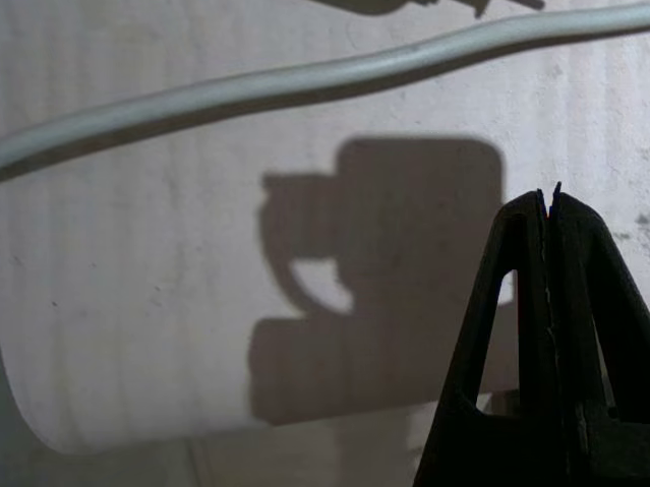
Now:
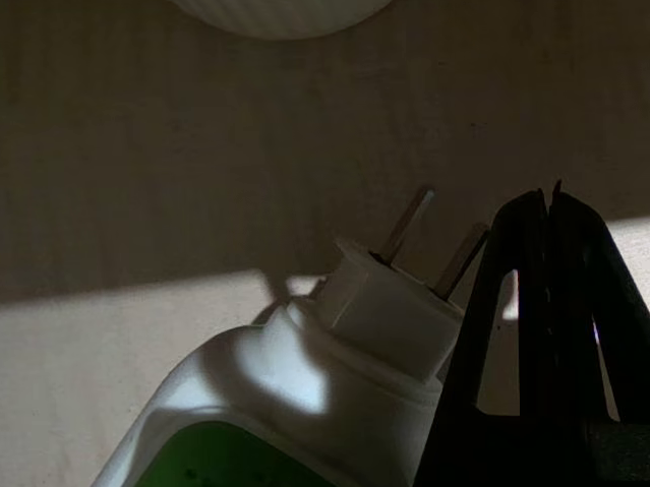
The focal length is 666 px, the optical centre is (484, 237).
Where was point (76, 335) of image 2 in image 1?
out of view
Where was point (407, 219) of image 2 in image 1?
out of view
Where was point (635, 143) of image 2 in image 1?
out of view
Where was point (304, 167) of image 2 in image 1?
out of view
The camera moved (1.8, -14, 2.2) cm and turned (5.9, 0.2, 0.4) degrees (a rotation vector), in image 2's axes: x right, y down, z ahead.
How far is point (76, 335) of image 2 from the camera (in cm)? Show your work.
Same point in image 1: out of view, so can't triangulate
Depth ~ 17.9 cm
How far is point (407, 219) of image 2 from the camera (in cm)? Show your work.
Same point in image 1: out of view, so can't triangulate
Depth ~ 18.5 cm
